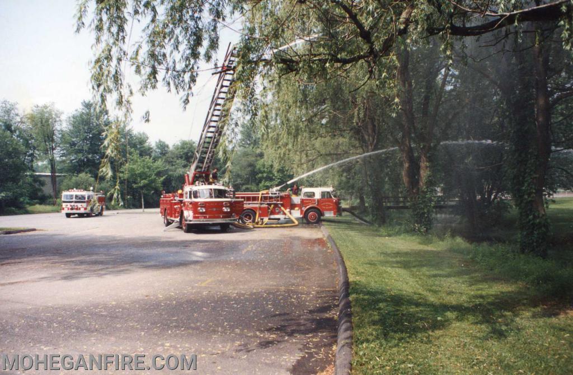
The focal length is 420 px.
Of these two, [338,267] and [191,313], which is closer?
[191,313]

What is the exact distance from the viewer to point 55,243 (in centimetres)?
1580

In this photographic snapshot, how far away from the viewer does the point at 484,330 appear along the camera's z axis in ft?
17.9

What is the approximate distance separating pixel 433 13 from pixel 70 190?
114 ft

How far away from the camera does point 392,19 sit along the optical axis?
662cm

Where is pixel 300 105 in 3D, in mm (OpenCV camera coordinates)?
(564, -3239, 16578)

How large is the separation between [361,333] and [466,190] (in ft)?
63.8

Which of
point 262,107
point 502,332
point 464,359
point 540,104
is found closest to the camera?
point 464,359

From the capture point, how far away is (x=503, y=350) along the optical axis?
4.78m

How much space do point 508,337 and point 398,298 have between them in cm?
205

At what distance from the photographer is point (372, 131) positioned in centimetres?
2484

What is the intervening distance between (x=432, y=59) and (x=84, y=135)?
53775 mm

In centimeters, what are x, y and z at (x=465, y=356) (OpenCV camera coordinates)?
(195, 184, 457)

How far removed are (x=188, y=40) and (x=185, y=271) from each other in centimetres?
542

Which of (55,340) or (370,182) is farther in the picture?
(370,182)

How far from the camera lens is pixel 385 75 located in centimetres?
647

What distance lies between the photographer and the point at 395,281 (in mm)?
8516

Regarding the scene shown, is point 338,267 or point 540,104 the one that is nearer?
point 338,267

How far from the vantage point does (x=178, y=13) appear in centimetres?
730

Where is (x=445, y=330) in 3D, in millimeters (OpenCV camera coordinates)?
(2069, 1858, 5453)

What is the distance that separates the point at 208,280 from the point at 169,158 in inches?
2539

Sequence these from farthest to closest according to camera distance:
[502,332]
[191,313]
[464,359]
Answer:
[191,313], [502,332], [464,359]

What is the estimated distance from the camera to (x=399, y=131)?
2423cm
